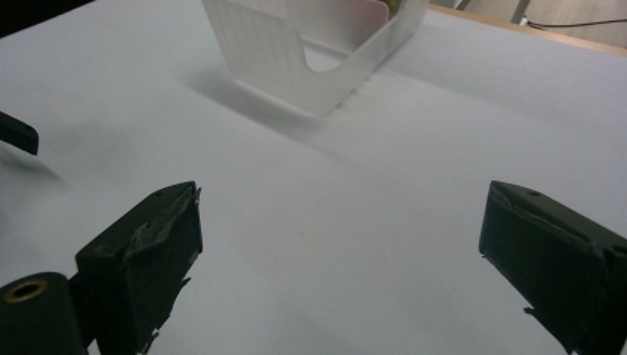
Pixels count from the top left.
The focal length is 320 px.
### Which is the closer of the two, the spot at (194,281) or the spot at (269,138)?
Should be the spot at (194,281).

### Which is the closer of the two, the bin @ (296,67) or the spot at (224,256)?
Should be the spot at (224,256).

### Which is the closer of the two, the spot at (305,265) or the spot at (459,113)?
Should be the spot at (305,265).

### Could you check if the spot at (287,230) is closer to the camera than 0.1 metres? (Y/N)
N

